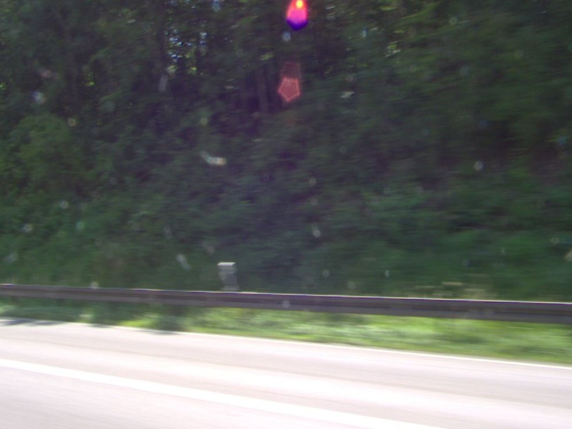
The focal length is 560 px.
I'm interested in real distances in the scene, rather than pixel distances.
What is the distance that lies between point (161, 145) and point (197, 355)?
18.2m

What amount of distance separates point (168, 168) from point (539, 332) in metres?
16.2

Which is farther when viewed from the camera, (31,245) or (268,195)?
(31,245)

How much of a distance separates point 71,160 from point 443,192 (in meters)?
16.1

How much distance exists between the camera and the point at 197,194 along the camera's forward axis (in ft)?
71.3

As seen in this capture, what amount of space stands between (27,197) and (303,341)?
2405 cm

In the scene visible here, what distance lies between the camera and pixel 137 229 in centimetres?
1897

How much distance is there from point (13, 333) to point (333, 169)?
11.1 metres

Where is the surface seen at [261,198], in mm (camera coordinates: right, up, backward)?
(-798, 472, -17818)

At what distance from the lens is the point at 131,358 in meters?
8.17

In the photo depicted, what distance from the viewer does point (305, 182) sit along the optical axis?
20.1 meters

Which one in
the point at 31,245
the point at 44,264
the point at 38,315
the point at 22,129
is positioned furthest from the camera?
the point at 22,129

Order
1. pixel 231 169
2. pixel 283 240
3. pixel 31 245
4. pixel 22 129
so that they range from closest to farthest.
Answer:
pixel 283 240 → pixel 31 245 → pixel 231 169 → pixel 22 129

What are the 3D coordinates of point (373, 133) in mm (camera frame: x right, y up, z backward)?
(2844, 2533, -18830)

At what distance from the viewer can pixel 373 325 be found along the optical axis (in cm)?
1112

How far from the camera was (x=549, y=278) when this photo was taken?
11180mm

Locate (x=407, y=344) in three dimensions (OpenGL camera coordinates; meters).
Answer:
(1.97, -2.03, -9.09)

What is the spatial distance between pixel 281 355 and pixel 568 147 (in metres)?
12.3

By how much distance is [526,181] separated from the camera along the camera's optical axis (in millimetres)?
15355

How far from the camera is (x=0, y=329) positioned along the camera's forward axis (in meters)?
11.8

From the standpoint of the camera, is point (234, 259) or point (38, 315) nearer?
point (38, 315)

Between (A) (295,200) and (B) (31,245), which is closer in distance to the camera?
(A) (295,200)

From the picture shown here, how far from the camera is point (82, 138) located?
93.9 feet
